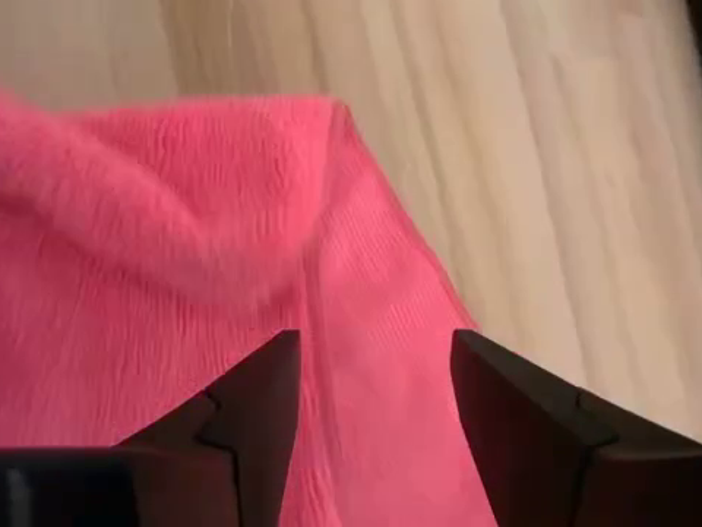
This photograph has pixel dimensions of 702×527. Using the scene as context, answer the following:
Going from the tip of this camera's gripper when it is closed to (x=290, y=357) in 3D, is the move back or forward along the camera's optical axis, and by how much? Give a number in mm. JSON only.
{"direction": "back", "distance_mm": 20}

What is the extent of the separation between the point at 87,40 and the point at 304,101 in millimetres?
70

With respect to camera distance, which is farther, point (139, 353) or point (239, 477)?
point (139, 353)

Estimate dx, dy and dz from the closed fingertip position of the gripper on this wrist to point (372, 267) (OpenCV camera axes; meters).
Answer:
(-0.001, -0.018, 0.064)

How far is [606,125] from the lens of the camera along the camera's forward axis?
23.2 centimetres

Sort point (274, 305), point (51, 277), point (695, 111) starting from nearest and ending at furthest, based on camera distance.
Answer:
point (51, 277) → point (274, 305) → point (695, 111)

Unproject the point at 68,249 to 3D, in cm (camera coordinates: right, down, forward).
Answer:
(-8.2, -0.4, 13.4)

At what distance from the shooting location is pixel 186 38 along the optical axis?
0.509 feet

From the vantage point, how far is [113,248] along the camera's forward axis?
0.136m

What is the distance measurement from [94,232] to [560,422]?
0.416 ft

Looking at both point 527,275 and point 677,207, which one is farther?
point 677,207

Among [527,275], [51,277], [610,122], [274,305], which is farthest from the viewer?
[610,122]

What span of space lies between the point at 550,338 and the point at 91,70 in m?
0.199

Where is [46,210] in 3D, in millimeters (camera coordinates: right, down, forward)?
(-85, -15, 130)

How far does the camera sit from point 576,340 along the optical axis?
21.2 centimetres

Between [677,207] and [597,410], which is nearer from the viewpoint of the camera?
[597,410]

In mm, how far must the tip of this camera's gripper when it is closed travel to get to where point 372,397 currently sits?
66

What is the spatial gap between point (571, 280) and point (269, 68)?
156 millimetres

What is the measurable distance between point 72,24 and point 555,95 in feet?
0.643

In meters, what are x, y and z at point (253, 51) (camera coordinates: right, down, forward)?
(-0.034, -0.073, 0.164)

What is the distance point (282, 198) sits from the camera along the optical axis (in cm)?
15.8

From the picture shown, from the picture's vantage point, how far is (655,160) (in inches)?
9.64

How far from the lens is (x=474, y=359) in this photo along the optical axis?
92 mm

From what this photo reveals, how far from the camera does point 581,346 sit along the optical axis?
8.36 inches

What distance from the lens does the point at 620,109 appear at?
23.8cm

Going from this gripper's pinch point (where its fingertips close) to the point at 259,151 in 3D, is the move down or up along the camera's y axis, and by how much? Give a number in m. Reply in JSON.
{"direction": "up", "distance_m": 0.056}

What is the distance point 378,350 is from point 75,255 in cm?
10.2
